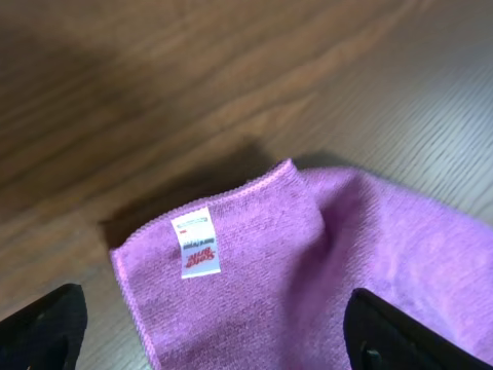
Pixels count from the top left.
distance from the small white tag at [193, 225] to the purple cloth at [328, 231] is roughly 8.6 cm
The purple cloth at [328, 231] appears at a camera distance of 20.3 cm.
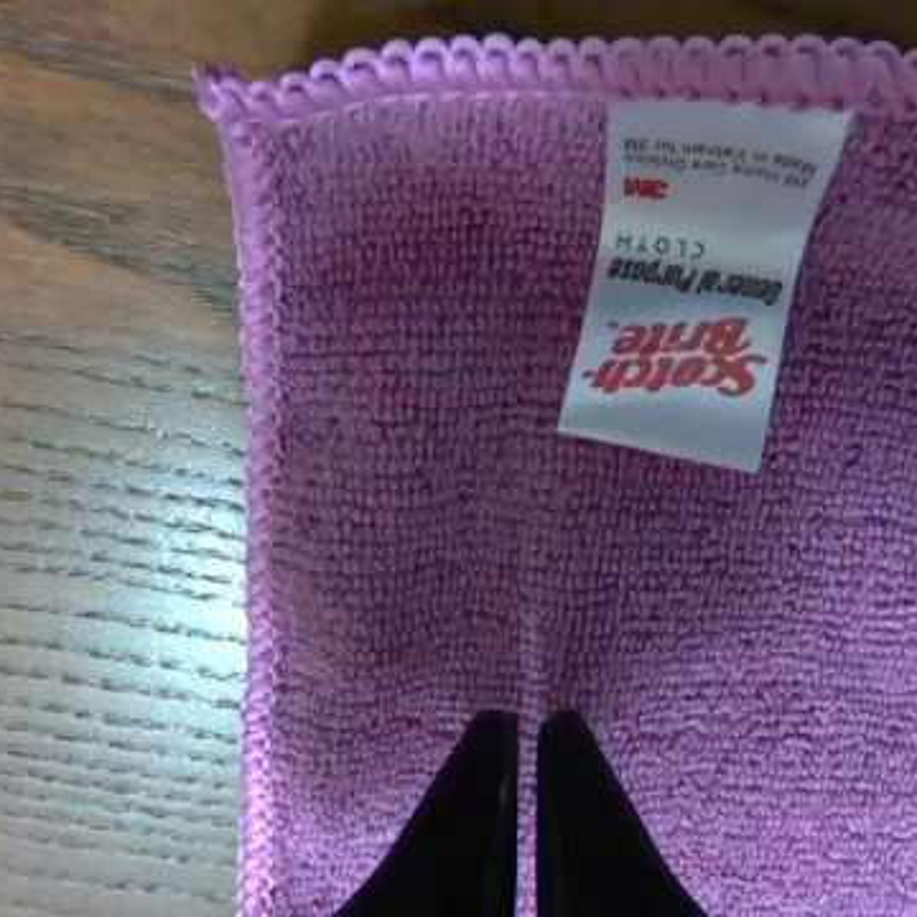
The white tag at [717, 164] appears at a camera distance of 8.5 cm.
